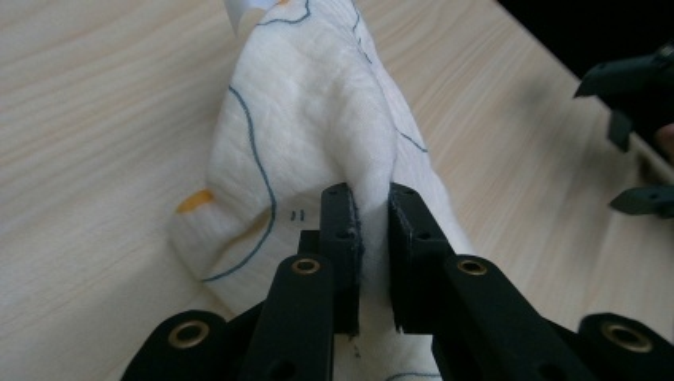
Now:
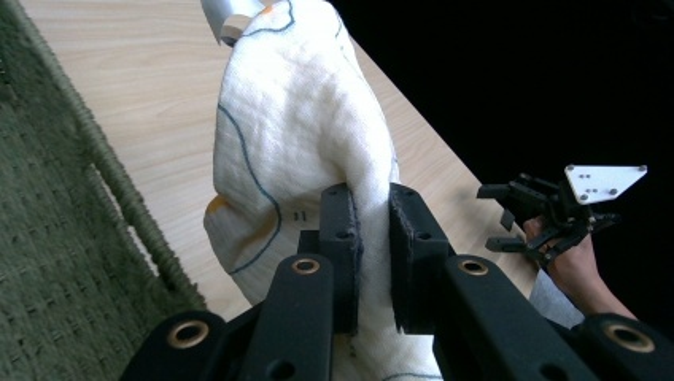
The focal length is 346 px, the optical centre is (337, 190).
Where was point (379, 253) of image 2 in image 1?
moved
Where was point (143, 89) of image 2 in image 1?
out of view
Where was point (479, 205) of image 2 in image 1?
[566, 111]
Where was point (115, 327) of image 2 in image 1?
out of view
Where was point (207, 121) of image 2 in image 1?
out of view
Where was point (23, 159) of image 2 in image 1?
out of view
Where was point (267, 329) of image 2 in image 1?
on the gripper
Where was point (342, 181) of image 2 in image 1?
moved
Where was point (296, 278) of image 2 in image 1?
on the gripper
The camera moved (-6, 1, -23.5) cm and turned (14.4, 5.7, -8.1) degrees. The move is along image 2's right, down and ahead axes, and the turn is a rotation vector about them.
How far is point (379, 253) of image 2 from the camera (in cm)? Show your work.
Match in image 1: it moved, so can't triangulate
Depth ≈ 9.3 cm
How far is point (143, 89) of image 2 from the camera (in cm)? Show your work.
Match in image 1: out of view, so can't triangulate
Depth ≈ 33.4 cm
